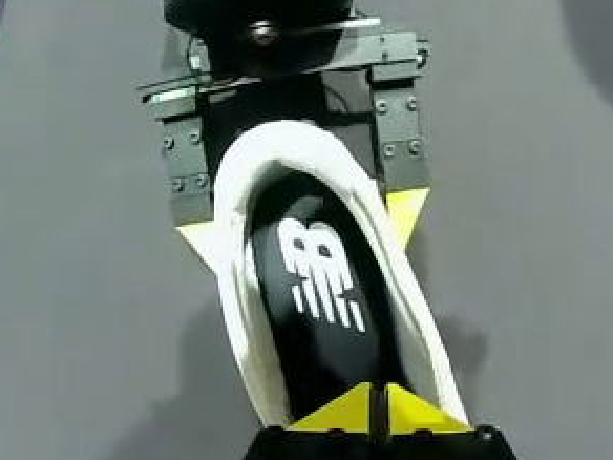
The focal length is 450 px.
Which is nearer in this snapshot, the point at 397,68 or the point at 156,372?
the point at 397,68

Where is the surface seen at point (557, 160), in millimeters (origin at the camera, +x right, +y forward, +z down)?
(164, 258, -47)

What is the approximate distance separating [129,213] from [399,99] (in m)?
0.175

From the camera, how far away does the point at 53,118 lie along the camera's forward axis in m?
0.275

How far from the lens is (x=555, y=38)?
0.272 metres

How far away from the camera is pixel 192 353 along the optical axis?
0.250 metres

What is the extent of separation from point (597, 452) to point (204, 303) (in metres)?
0.276

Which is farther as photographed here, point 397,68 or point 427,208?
point 427,208

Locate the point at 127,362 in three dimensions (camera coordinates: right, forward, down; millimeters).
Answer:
(-113, 250, 79)

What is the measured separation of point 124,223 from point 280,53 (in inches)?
5.83

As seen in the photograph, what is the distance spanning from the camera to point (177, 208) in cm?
20.7

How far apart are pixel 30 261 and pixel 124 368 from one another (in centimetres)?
9.9

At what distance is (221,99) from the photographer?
270 millimetres

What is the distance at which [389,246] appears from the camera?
0.531 ft

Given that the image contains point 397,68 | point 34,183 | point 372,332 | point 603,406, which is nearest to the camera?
point 397,68

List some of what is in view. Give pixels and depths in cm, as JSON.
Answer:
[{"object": "black insole", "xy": [313, 286], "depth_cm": 20.8}]

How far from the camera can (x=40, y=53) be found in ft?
0.933

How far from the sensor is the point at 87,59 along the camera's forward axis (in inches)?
11.06
